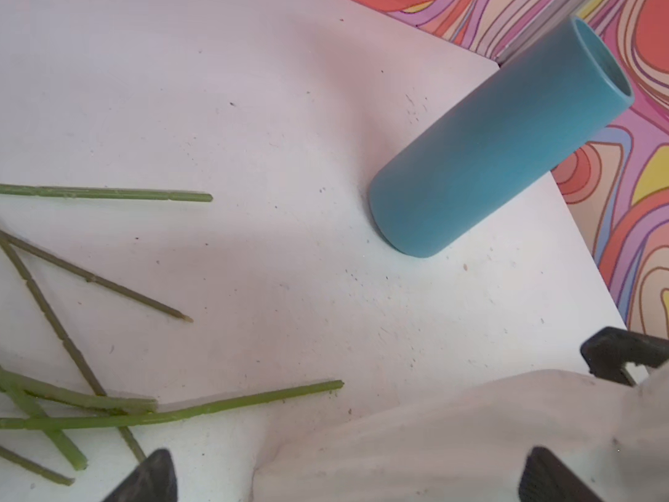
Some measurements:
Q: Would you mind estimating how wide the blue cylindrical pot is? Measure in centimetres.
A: 8.1 cm
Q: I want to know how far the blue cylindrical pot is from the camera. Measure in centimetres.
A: 27.6 cm
